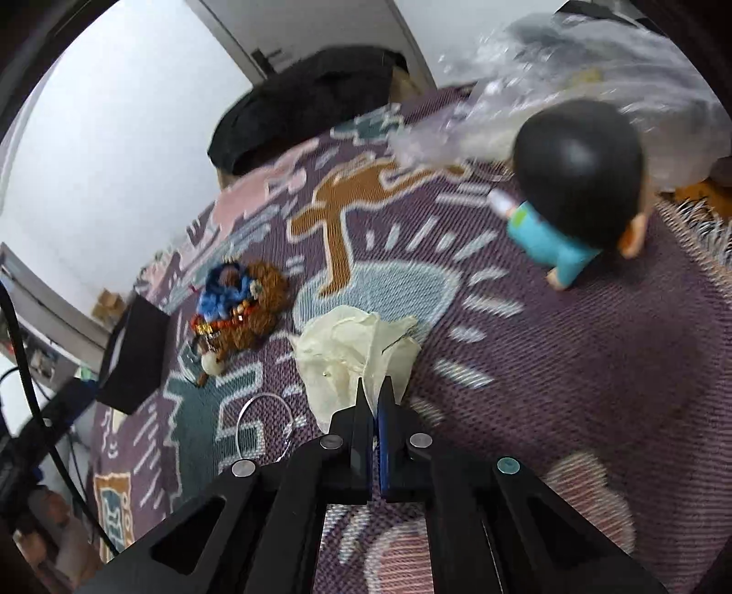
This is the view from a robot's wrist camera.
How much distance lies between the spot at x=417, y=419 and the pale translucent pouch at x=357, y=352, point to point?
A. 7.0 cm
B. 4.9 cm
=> B
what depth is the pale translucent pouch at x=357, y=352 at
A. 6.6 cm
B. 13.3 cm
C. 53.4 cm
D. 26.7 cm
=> B
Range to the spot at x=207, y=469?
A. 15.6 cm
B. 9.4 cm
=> A
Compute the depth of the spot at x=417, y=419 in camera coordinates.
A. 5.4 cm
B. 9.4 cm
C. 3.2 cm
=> B
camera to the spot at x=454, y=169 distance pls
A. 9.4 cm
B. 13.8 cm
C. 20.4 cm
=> C
